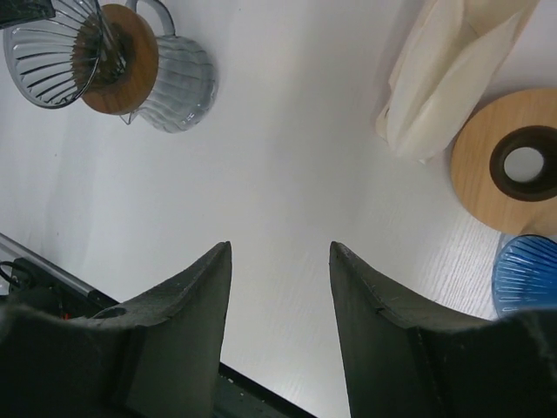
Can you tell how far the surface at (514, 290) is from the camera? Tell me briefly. Close to 30.0 cm.
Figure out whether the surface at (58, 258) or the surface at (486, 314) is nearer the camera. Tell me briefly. Going with the surface at (486, 314).
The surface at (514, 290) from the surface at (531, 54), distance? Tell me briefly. 20.4 cm
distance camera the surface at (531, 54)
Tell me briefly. The depth is 28.6 cm.
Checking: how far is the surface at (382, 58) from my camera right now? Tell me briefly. It's about 32.9 cm away.
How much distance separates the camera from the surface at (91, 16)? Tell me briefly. Roughly 29.9 cm.
